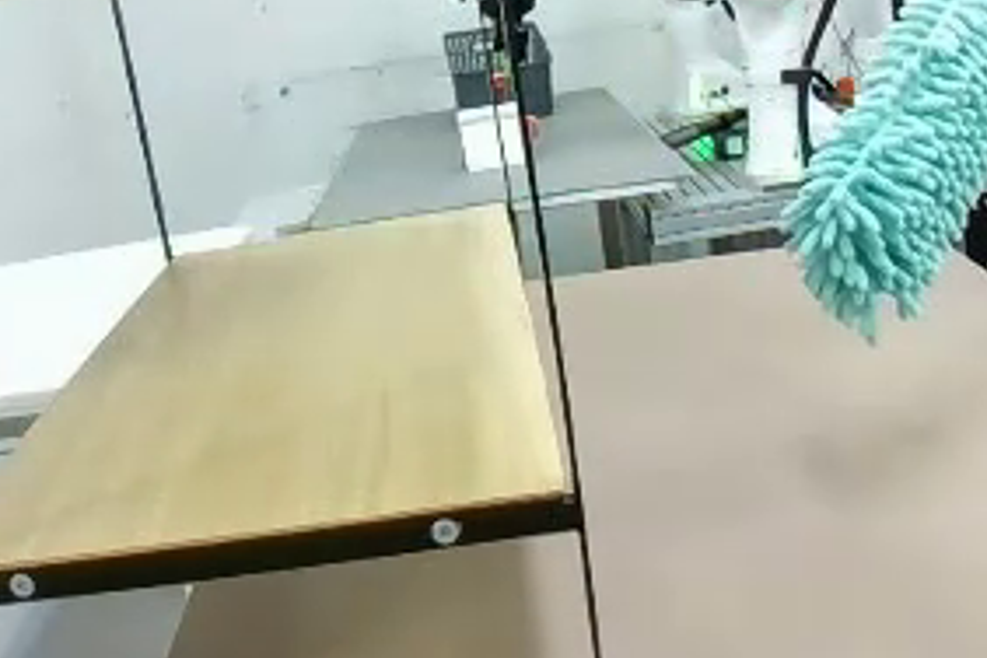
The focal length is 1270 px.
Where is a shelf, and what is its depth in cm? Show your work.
Location: (281, 376)
Endpoints: (26, 436), (542, 364)
Size in pixels = √((542 − 26)² + (436 − 364)²) = 521 px
True size ≈ 19.1 cm
Depth = focal length × true size / size in pixels = 1270 × 19.1 / 521 = 46.6 cm
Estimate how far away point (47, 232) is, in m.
2.894
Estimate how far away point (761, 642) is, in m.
0.536
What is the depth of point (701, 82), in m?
2.470
